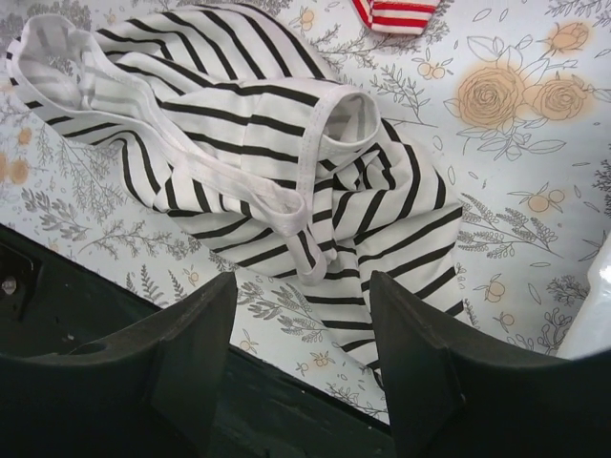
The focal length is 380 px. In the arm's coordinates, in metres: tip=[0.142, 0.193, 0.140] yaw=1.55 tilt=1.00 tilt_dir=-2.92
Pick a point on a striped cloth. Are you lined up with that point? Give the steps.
Striped cloth: pixel (272, 159)
Where the gripper would land if lowered vertically: (358, 274)
Error right in the image ~ -0.041 m
Error up in the image ~ 0.068 m
Image right, in the arm's axes = (cos(yaw), sin(yaw)) = (cos(1.55), sin(1.55)) = (0.021, 1.000)
Image up, in the arm's axes = (-sin(yaw), cos(yaw)) = (-1.000, 0.021)
Move = error right * image right + error up * image up = -0.041 * (0.021, 1.000) + 0.068 * (-1.000, 0.021) = (-0.069, -0.040) m
Target = tip + move = (0.142, 0.193) + (-0.069, -0.040) = (0.073, 0.153) m
Length of the move = sqrt((-0.069)**2 + (-0.040)**2) = 0.080 m
Lined up (within 0.02 m)? 0.080 >= 0.02, so no
